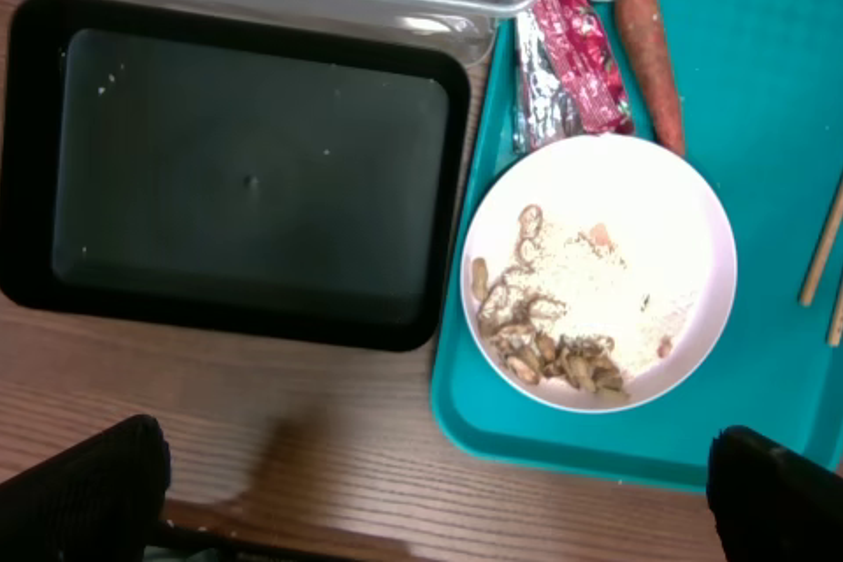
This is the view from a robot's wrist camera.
### On which side, left or right, of the fingers is the teal tray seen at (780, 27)?
right

### The teal tray is how far from the camera? Round it.
0.39m

### To point my fingers straight at the teal tray, up or down in my image?
up

### How far apart sideways are the gripper tips and the white plate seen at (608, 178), and in what direction? Round it.
right by 0.11m

